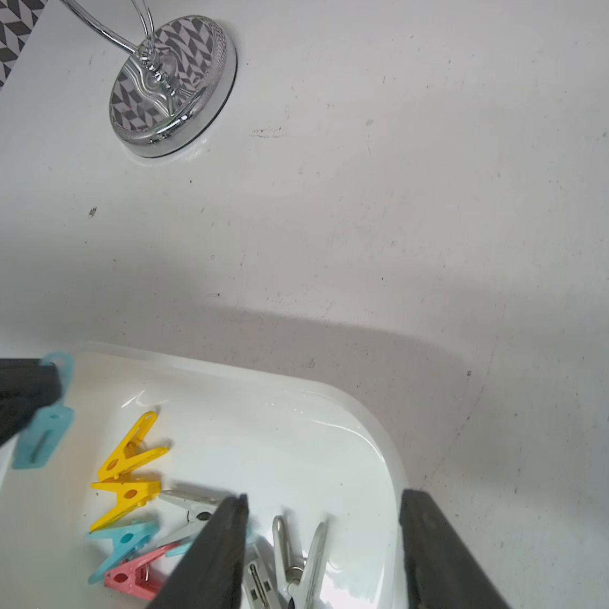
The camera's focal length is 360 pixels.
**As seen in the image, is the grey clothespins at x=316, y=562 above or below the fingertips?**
Below.

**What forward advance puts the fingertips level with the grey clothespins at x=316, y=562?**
Approximately 5.4 centimeters.

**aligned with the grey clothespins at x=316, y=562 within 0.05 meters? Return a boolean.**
False

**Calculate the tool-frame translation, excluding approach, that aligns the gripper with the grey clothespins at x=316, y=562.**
0.9 centimeters right; 12.2 centimeters down.

